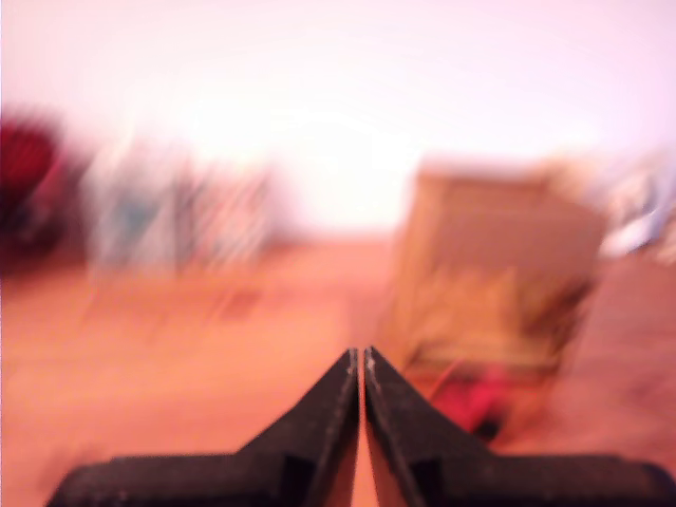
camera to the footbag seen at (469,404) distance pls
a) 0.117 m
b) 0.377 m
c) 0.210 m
b
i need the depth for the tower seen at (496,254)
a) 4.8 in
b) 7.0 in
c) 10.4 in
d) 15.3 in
d
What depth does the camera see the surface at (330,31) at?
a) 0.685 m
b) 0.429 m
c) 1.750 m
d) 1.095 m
a
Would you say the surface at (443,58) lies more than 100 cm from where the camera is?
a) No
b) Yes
a
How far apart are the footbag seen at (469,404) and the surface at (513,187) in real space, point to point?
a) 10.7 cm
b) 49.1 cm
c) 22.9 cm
c
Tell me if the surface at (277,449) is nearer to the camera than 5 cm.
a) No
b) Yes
a
